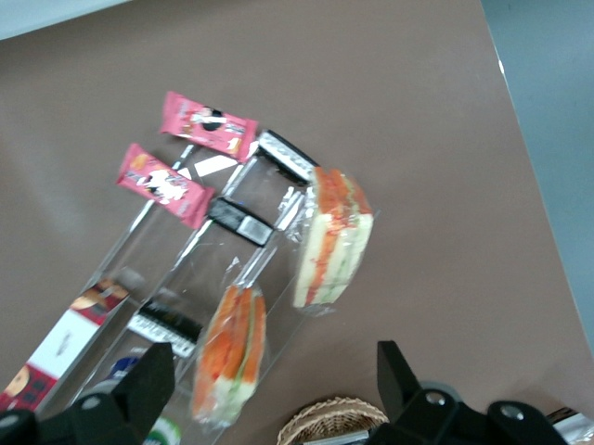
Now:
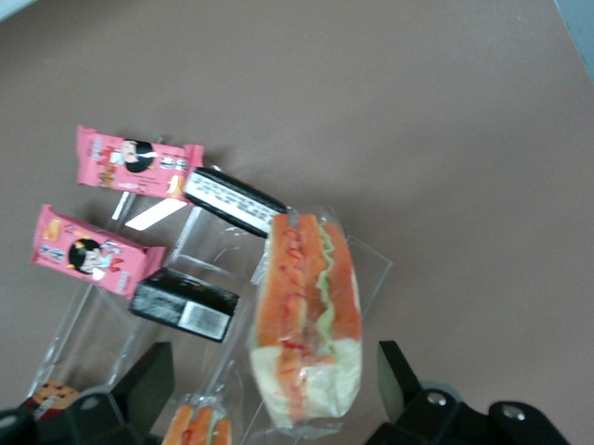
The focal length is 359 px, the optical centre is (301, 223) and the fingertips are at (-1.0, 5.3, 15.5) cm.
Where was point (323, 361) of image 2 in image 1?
[351, 226]
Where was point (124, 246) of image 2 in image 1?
[190, 181]
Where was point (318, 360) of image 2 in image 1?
[349, 226]
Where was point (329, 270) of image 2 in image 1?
[352, 193]
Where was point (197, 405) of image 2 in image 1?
[241, 286]
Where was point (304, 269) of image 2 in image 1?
[338, 191]
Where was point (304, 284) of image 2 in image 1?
[338, 197]
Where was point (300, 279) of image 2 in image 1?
[335, 195]
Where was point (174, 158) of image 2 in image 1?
[237, 125]
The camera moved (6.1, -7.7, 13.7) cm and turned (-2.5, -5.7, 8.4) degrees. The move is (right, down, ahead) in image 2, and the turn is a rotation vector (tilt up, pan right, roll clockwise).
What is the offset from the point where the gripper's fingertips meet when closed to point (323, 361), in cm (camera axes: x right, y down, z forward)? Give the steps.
In image 1: (351, 226)
Lens distortion: small
With the camera's turn undone = (351, 226) rotated by (2.5, 5.7, -8.4) degrees = (387, 200)
Disparity in y = 200 − 361 = -161 px
Pixels from centre = 200 − 223 = -23 px
Depth = (focal length × move down − pixels from centre × move ahead) ÷ disparity = (359 × (-7.7) − (-23) × 13.7) ÷ (-161) = (-2764.3 − (-315.1)) ÷ (-161) = -2449.2 ÷ (-161) = 15.2 cm
Right of the camera = (x − centre x) × depth ÷ focal length = (323 − 301) × 15.2 ÷ 359 = 0.9 cm
Down from the camera = (y − centre y) × depth ÷ focal length = (361 − 223) × 15.2 ÷ 359 = 5.8 cm
Offset = (right, down, depth) − fingertips = (0.9, 5.8, 15.2) − (-1.0, 5.3, 15.5) = (1.9, 0.5, -0.3) cm
Is that point where the fingertips would close? yes
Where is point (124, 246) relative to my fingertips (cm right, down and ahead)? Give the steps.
In image 1: (190, 181)
Lens distortion: small
With the camera's turn undone = (190, 181) rotated by (2.5, 5.7, -8.4) degrees = (222, 180)
Disparity in x = 222 − 124 = 98 px
Pixels from centre = 222 − 301 = -79 px
Depth = (focal length × move right − pixels from centre × move ahead) ÷ disparity = (359 × 6.1 − (-79) × 13.7) ÷ 98 = (2189.9 − (-1082.3)) ÷ 98 = 3272.2 ÷ 98 = 33.4 cm
Right of the camera = (x − centre x) × depth ÷ focal length = (124 − 301) × 33.4 ÷ 359 = -16.5 cm
Down from the camera = (y − centre y) × depth ÷ focal length = (246 − 223) × 33.4 ÷ 359 = 2.1 cm
Offset = (right, down, depth) − fingertips = (-16.5, 2.1, 33.4) − (-1.0, 5.3, 15.5) = (-15.5, -3.2, 17.9) cm
Is that point where the fingertips would close? no
